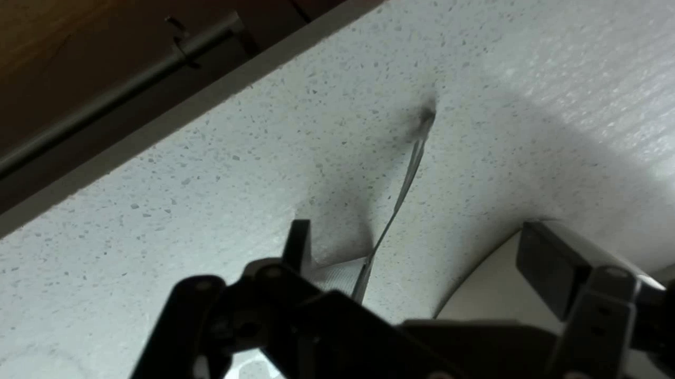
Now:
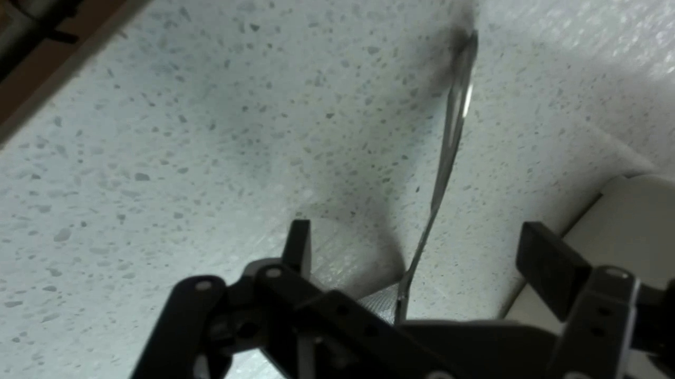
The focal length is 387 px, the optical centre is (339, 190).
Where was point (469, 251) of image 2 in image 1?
[419, 249]
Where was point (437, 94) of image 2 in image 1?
[409, 141]
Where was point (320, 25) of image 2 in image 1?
[348, 95]
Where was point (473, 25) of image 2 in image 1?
[435, 107]
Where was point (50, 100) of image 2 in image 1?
[207, 111]
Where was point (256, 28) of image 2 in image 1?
[315, 92]
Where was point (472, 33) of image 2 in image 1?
[433, 111]
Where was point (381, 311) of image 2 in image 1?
[351, 276]
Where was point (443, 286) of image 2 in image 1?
[398, 271]
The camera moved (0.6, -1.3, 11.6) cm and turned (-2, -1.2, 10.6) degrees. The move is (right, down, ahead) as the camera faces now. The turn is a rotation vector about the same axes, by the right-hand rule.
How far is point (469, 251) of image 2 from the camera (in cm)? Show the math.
In image 1: (419, 249)
Lens distortion: small
Without the rotation = (419, 249) rotated by (2, 1.2, -10.6) degrees = (435, 219)
Disparity in x = 435 − 469 = -34 px
Pixels from centre = 435 − 339 = 96 px
Depth = (focal length × move right − pixels from centre × move ahead) / disparity = (387 × 0.6 − 96 × 11.6) / (-34) = (232.2 − 1113.6) / (-34) = -881.4 / (-34) = 25.9 cm
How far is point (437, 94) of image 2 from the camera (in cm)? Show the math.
In image 1: (409, 141)
Lens distortion: small
Without the rotation = (409, 141) rotated by (2, 1.2, -10.6) degrees = (406, 114)
Disparity in x = 406 − 437 = -31 px
Pixels from centre = 406 − 339 = 67 px
Depth = (focal length × move right − pixels from centre × move ahead) / disparity = (387 × 0.6 − 67 × 11.6) / (-31) = (232.2 − 777.2) / (-31) = -545 / (-31) = 17.6 cm
